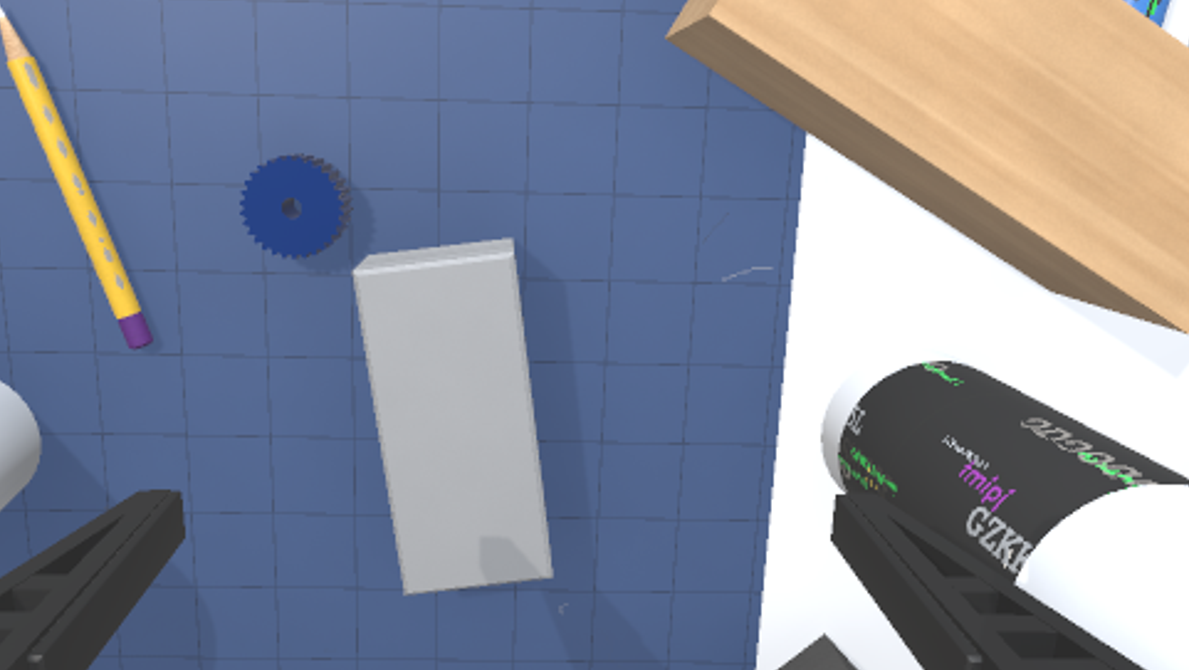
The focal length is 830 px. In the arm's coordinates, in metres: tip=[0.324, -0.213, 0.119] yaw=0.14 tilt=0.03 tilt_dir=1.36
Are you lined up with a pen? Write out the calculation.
Pen: at (75, 186)
Where the gripper would land: (507, 353)
Offset right in the image ≈ -0.127 m
Offset up in the image ≈ 0.043 m
Image right, in the arm's axes = (cos(yaw), sin(yaw)) = (cos(0.14), sin(0.14)) = (0.990, 0.140)
Image up, in the arm's axes = (-sin(yaw), cos(yaw)) = (-0.140, 0.990)
Move = offset right × image right + offset up × image up = -0.127 × (0.990, 0.140) + 0.043 × (-0.140, 0.990) = (-0.132, 0.025) m
Target = tip + move = (0.324, -0.213) + (-0.132, 0.025) = (0.192, -0.188) m
Length of the move = √((-0.132)² + 0.025²) = 0.134 m
Lined up (within 0.02 m)? 0.134 ≥ 0.02, so no
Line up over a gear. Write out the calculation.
Gear: at (280, 211)
Where the gripper would land: (507, 353)
Offset right in the image ≈ -0.065 m
Offset up in the image ≈ 0.037 m
Image right, in the arm's axes = (cos(yaw), sin(yaw)) = (cos(0.14), sin(0.14)) = (0.990, 0.140)
Image up, in the arm's axes = (-sin(yaw), cos(yaw)) = (-0.140, 0.990)
Move = offset right × image right + offset up × image up = -0.065 × (0.990, 0.140) + 0.037 × (-0.140, 0.990) = (-0.070, 0.028) m
Target = tip + move = (0.324, -0.213) + (-0.070, 0.028) = (0.254, -0.185) m
Length of the move = √((-0.070)² + 0.028²) = 0.075 m
Already lined up (within 0.02 m)? 0.075 ≥ 0.02, so no
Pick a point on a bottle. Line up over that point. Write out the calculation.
Bottle: at (1091, 532)
Where the gripper would land: (507, 353)
Offset right in the image ≈ 0.114 m
Offset up in the image ≈ -0.014 m
Image right, in the arm's axes = (cos(yaw), sin(yaw)) = (cos(0.14), sin(0.14)) = (0.990, 0.140)
Image up, in the arm's axes = (-sin(yaw), cos(yaw)) = (-0.140, 0.990)
Move = offset right × image right + offset up × image up = 0.114 × (0.990, 0.140) + (-0.014) × (-0.140, 0.990) = (0.115, 0.002) m
Target = tip + move = (0.324, -0.213) + (0.115, 0.002) = (0.439, -0.211) m
Length of the move = √(0.115² + 0.002²) = 0.115 m
Already lined up (within 0.02 m)? 0.115 ≥ 0.02, so no
